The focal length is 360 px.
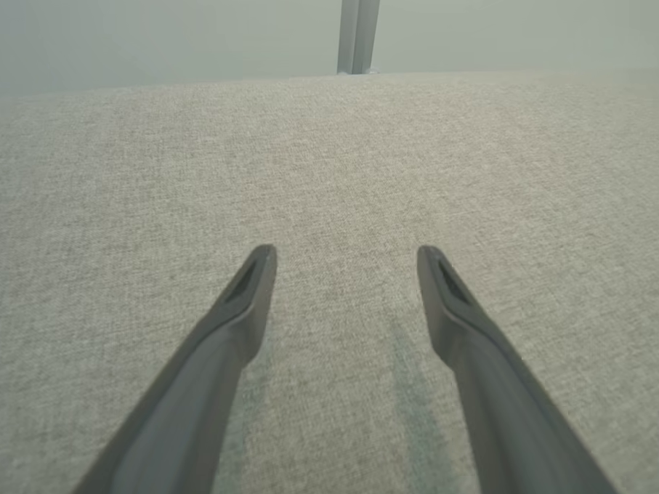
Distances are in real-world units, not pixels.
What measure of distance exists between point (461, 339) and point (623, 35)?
1.096m

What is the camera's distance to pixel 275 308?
0.403 ft

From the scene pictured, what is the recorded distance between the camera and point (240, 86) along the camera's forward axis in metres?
0.239

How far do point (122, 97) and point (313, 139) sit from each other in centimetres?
12.8

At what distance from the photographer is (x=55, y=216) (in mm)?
144

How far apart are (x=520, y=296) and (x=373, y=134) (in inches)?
4.69

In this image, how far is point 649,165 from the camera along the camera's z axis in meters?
0.215

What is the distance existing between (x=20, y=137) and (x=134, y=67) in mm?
379

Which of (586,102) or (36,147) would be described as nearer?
(36,147)

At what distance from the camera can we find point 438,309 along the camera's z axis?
0.088 metres

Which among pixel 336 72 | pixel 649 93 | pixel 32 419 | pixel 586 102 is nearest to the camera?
pixel 32 419

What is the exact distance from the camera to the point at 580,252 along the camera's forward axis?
5.95 inches

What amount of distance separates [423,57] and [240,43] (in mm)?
338

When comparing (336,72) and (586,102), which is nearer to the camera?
(586,102)

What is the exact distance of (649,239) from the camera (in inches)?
6.35

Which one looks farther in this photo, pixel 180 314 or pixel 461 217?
pixel 461 217

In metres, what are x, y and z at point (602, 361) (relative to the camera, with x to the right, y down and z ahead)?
(0.094, 0.039, 0.119)

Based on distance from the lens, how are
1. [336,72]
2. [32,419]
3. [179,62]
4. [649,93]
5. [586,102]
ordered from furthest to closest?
[336,72]
[179,62]
[649,93]
[586,102]
[32,419]

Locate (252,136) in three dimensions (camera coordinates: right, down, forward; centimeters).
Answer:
(-4.3, -6.1, 19.6)

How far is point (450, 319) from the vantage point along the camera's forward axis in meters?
0.083

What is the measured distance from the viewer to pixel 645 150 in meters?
0.232

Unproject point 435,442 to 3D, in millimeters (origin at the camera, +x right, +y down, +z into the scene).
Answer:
(30, 55, 99)

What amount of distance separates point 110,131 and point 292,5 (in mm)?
437
